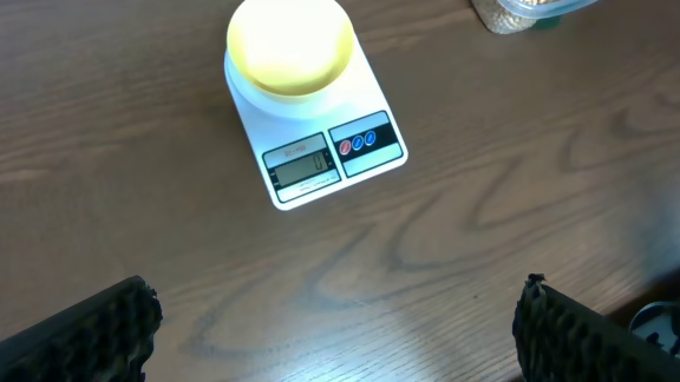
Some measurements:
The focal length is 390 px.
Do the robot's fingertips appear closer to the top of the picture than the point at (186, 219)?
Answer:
no
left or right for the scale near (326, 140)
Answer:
left
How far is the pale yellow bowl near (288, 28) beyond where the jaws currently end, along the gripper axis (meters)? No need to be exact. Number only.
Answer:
0.35
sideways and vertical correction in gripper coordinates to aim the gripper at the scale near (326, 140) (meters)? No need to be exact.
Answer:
left by 0.02, down by 0.08
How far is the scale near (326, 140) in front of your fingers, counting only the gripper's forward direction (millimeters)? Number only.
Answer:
303
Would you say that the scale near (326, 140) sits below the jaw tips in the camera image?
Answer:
no
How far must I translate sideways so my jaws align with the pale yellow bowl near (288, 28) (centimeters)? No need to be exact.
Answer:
left by 5
